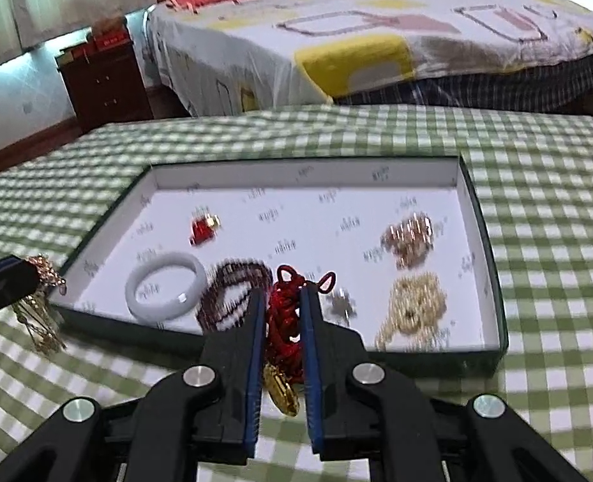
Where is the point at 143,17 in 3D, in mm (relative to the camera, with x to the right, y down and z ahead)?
(-952, -1375, 2009)

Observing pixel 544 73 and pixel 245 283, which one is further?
pixel 544 73

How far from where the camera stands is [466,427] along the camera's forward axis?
66mm

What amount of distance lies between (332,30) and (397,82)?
0.585 ft

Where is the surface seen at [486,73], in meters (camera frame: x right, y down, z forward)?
(0.414, -0.347, 0.712)

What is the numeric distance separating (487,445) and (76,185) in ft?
1.819

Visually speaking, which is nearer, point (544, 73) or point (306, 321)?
point (306, 321)

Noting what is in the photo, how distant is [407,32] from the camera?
0.625 m

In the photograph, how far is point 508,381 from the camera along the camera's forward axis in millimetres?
204

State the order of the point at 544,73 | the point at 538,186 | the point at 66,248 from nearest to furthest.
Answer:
the point at 538,186 → the point at 66,248 → the point at 544,73

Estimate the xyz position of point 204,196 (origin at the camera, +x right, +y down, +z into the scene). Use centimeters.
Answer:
(-9.7, -4.6, 40.3)

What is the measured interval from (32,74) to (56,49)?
0.763 ft

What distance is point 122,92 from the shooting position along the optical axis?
6.490 feet

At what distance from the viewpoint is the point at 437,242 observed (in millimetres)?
304

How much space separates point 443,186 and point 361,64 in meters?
0.339

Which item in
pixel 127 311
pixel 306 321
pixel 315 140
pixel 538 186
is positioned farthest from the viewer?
pixel 315 140

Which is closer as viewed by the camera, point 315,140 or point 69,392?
point 69,392

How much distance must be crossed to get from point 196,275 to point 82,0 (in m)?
2.419

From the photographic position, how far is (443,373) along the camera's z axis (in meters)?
0.210

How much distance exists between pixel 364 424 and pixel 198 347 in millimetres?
184

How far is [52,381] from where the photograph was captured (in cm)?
24.2

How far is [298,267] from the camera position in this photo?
1.006ft

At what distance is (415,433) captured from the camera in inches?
2.46
